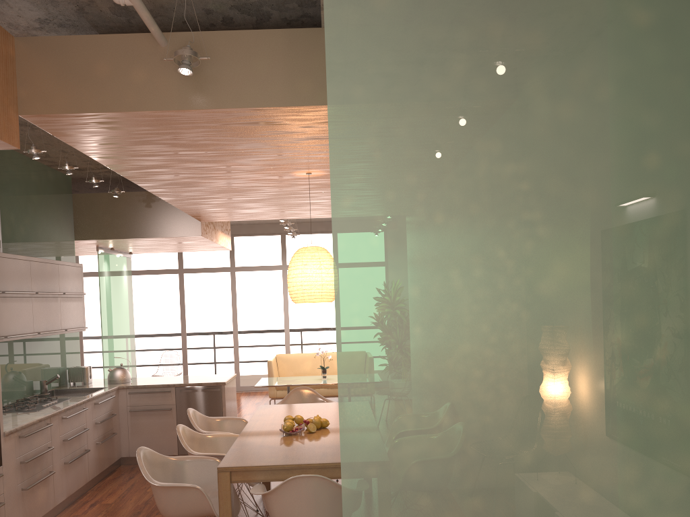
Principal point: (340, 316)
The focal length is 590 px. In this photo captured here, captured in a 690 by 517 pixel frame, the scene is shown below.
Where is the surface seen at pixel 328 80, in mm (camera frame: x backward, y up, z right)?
(-2045, 812, -41)

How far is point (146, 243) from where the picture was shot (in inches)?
312

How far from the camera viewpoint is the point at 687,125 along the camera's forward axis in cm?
207

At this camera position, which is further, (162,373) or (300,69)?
(162,373)

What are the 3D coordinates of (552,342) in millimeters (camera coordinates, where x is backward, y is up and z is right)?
(-2083, -94, 741)

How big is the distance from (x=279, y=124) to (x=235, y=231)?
8474mm

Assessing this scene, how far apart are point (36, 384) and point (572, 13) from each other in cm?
607

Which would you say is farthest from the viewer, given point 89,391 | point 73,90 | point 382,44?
point 89,391

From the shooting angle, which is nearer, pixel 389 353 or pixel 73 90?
pixel 389 353

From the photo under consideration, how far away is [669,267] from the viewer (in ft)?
6.82

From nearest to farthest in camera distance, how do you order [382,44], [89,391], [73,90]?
1. [382,44]
2. [73,90]
3. [89,391]

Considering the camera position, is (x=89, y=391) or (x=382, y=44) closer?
(x=382, y=44)

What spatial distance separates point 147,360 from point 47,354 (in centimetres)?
531

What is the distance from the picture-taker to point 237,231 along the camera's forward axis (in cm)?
1168

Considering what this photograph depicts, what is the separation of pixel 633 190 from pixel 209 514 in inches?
116

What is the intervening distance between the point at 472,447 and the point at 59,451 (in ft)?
14.2

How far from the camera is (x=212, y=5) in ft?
10.6

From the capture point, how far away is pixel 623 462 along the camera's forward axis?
2.10 meters

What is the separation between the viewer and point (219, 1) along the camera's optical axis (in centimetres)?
318

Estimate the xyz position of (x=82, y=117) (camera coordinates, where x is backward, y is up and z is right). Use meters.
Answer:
(-3.14, 1.05, -1.36)

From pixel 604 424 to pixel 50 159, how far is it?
6275 millimetres

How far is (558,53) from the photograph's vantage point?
6.73 ft

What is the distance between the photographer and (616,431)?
2.09 meters
